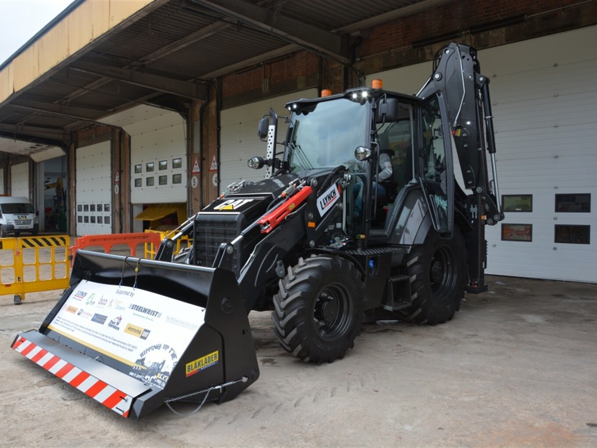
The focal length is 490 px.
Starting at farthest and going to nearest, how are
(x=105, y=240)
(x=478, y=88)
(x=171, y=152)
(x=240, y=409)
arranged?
1. (x=171, y=152)
2. (x=105, y=240)
3. (x=478, y=88)
4. (x=240, y=409)

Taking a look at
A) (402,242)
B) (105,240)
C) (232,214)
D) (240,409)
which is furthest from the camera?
(105,240)

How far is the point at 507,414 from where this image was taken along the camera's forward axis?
11.7 feet

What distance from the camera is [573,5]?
9213 millimetres

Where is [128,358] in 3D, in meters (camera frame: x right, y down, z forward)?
(-1.31, 1.04, 3.80)

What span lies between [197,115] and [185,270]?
1428 cm

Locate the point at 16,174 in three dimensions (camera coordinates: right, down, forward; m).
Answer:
(-20.15, -3.52, 35.27)

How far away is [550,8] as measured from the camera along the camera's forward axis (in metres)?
9.46

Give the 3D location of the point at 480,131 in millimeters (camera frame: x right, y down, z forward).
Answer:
(2547, -1291, 6884)

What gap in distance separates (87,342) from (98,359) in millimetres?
366

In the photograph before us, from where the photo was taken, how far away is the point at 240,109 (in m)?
15.6

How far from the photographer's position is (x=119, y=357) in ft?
12.7

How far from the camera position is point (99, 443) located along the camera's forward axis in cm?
318

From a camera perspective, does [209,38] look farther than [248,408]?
Yes

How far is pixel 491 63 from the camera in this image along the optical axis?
407 inches

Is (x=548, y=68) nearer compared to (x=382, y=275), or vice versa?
(x=382, y=275)

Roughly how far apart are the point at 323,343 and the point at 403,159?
2.73 meters

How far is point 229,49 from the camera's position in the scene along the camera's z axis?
1392 centimetres

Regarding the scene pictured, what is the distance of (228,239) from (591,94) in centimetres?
786

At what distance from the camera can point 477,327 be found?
6.16 m

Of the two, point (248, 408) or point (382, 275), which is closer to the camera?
point (248, 408)

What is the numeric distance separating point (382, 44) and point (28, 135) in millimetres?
21767

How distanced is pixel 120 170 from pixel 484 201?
18853 millimetres
